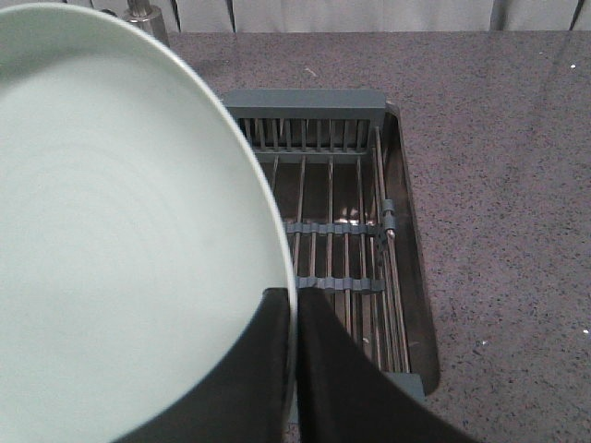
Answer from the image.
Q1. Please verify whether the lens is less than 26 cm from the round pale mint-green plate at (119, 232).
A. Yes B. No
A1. A

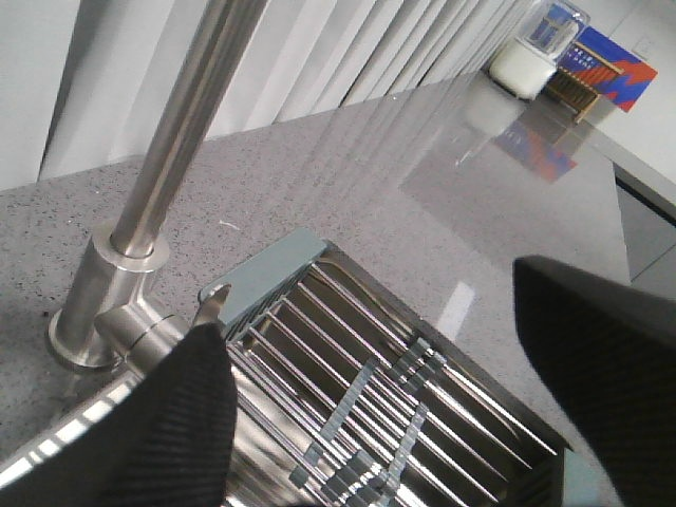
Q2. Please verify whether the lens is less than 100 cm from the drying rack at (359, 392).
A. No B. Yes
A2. B

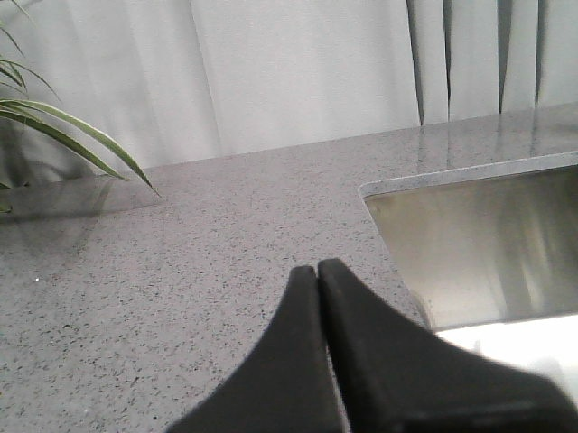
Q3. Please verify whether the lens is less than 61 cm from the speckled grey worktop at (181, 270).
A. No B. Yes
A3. B

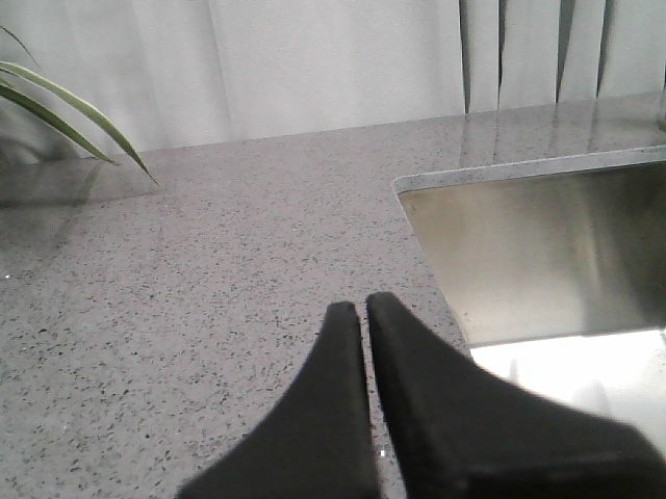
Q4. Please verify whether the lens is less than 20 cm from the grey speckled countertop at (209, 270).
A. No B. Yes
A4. A

